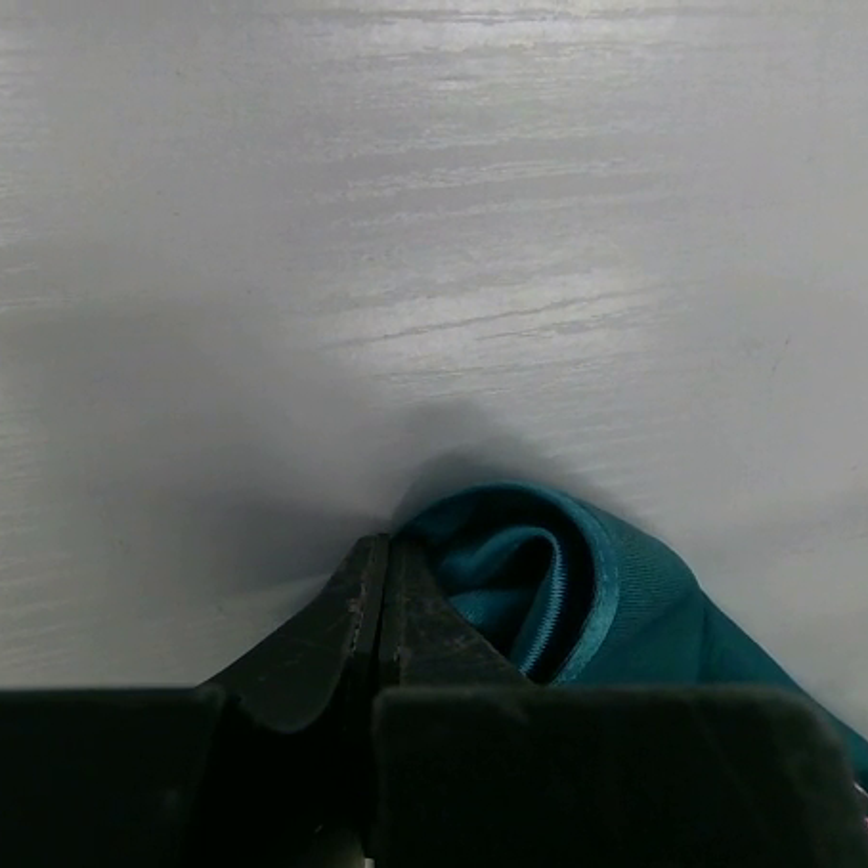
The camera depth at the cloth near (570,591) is 15.3 centimeters.
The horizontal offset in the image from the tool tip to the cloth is 3.7 centimeters to the right.
